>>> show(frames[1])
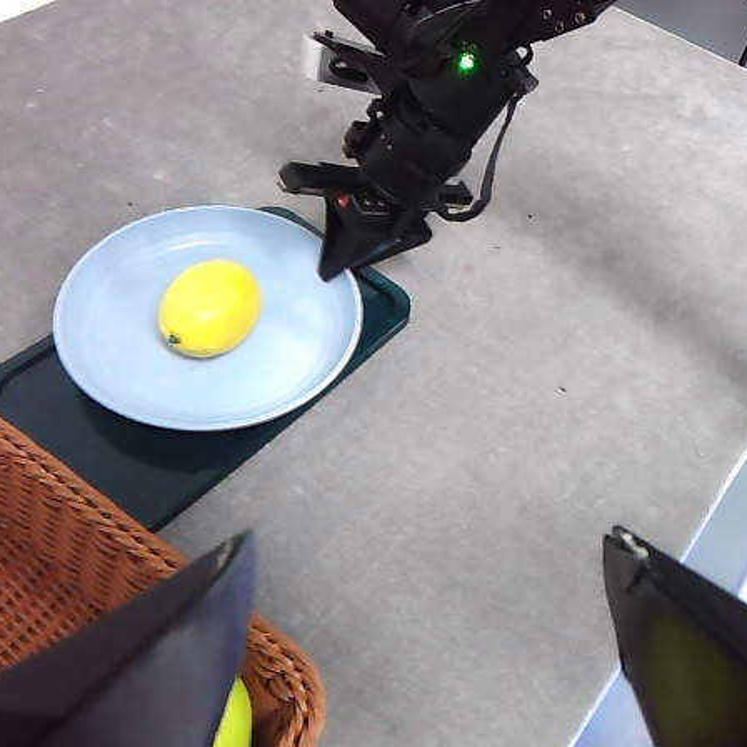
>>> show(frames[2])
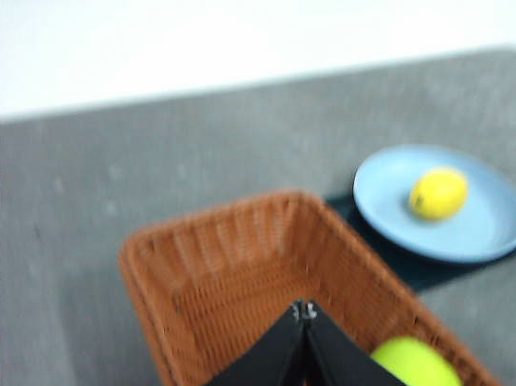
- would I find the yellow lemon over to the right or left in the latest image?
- right
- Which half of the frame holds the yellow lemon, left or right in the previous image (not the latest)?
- left
